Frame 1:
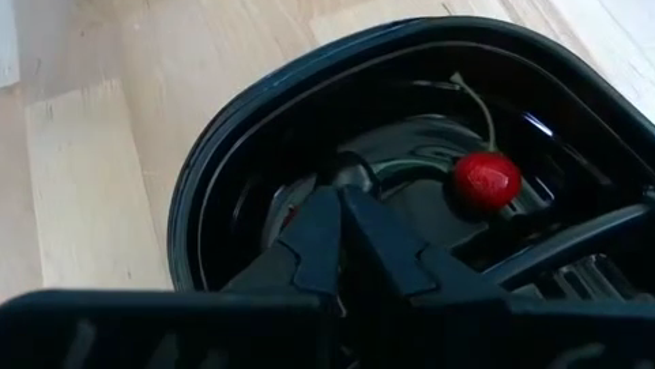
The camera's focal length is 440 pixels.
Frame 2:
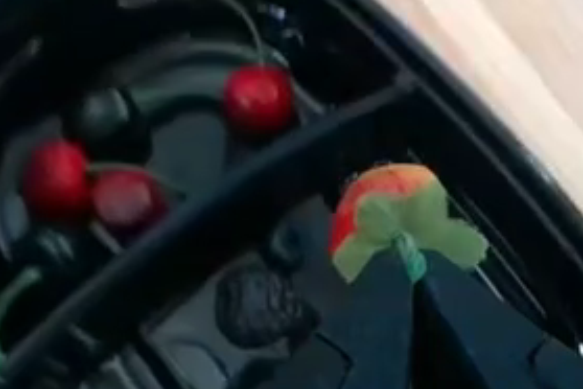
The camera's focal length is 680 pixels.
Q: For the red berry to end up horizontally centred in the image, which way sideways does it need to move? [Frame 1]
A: left
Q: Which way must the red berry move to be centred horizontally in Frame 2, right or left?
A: right
